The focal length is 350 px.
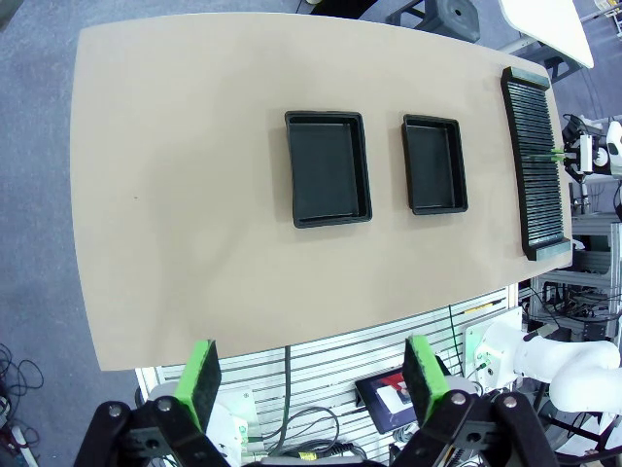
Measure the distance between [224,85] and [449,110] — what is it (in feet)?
1.523

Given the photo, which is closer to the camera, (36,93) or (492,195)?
(492,195)

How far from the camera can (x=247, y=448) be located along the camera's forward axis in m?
0.645

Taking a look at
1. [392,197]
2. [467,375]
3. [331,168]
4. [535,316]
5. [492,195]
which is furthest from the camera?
[535,316]

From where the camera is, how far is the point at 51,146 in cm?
112.6

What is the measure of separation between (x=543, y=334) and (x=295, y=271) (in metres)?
2.102

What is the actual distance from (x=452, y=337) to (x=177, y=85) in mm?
865

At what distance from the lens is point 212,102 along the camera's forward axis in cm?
52.7

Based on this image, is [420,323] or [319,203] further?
[420,323]

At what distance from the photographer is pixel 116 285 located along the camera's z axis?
1.608 feet

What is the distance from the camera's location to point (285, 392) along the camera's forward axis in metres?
0.727

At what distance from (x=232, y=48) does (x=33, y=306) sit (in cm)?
135.2

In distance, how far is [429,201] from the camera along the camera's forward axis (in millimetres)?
662

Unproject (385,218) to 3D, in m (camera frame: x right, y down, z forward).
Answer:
(0.135, -0.036, 0.633)

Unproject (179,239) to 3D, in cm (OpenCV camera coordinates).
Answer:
(-20.8, 0.3, 52.1)

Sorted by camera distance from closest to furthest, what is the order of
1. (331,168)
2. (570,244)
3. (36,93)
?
(331,168), (570,244), (36,93)

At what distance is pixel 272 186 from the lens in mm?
565

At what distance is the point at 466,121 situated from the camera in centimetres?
69.3

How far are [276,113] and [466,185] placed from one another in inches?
16.75

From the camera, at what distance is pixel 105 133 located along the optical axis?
47.4 centimetres

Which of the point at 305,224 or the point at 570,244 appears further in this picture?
the point at 570,244

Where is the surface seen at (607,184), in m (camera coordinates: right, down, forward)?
(2.790, -0.503, 2.413)

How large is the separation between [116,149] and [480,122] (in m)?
0.741
